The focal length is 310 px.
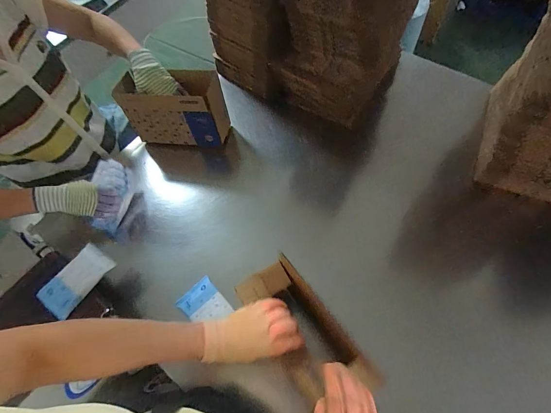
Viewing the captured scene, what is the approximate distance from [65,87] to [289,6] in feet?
1.909

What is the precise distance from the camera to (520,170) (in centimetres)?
69.3

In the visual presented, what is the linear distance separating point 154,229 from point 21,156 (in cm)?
37.3

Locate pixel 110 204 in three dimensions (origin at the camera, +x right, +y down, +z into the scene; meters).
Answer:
(-0.381, -0.004, 0.718)

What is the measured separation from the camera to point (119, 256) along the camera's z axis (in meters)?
0.737

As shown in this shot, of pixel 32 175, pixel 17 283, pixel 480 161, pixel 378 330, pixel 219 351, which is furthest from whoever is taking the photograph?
pixel 378 330

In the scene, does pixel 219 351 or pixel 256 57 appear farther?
pixel 256 57

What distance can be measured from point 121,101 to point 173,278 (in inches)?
17.98

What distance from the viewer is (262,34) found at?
2.707 ft

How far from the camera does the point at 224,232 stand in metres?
0.776

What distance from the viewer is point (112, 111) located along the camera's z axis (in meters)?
1.032

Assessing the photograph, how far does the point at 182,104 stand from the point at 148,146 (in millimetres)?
226

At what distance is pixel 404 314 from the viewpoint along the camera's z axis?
0.966m

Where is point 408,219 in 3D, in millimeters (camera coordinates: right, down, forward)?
(395, 38, 923)

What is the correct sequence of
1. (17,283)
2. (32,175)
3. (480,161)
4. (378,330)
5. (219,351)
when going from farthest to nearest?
(378,330) → (32,175) → (480,161) → (17,283) → (219,351)

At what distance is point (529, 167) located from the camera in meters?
0.678

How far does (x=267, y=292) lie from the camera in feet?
1.699

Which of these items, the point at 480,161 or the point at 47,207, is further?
the point at 480,161

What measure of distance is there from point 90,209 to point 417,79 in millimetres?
1049

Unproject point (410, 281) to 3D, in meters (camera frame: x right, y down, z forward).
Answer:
(0.404, 0.224, 0.931)

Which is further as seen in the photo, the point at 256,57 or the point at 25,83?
the point at 256,57

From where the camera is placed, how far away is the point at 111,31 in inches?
29.82

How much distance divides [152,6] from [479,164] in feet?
5.279
